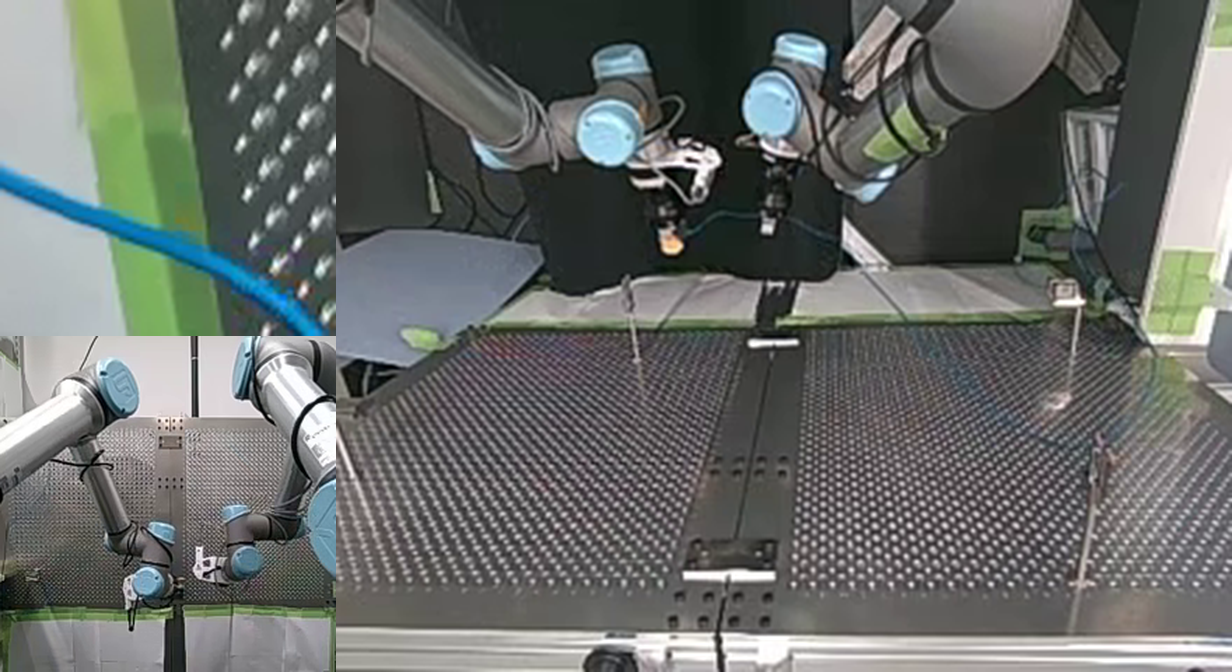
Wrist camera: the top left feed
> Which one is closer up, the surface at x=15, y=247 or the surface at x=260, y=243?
The surface at x=260, y=243.
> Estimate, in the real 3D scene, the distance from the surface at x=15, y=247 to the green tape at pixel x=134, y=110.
~10 centimeters.
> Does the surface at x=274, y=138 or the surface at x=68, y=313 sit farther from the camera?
The surface at x=68, y=313.
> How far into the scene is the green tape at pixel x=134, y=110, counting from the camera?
~44 centimeters.
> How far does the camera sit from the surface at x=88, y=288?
~48 centimeters.
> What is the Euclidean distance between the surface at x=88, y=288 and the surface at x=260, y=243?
~9 centimeters.
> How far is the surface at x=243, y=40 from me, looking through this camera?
~40 centimeters.
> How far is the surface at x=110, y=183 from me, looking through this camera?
~46 centimeters.
